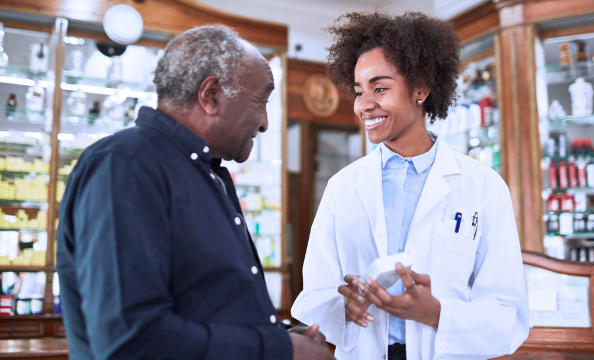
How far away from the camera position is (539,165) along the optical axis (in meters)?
4.14

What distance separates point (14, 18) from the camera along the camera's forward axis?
425 centimetres

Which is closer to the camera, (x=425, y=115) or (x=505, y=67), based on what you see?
(x=425, y=115)

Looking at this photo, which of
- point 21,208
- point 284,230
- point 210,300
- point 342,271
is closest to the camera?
point 210,300

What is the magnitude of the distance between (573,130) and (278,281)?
2.90 m

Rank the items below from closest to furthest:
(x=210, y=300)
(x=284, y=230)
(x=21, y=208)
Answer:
(x=210, y=300)
(x=21, y=208)
(x=284, y=230)

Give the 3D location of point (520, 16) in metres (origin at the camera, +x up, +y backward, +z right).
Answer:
(1.35, -4.24, 1.85)

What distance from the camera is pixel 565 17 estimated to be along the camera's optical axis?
413 cm

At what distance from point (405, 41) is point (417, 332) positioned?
939 mm

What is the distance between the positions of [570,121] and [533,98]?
37 centimetres

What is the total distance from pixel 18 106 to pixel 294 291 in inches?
167

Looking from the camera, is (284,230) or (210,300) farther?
(284,230)

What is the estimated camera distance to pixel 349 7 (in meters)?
7.05

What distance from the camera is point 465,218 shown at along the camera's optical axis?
1522mm

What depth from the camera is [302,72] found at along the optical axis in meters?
6.59

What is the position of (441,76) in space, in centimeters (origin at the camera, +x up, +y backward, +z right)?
(37, -184, 52)

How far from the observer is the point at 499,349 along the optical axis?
144 cm

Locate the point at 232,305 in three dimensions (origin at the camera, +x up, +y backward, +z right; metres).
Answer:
(-0.24, -1.00, -0.13)

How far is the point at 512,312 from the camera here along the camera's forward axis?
1438 mm

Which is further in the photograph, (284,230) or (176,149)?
(284,230)

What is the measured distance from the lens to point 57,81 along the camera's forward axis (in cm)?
421

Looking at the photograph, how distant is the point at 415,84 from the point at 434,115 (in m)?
0.20

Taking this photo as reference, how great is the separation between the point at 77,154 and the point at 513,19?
3.81m
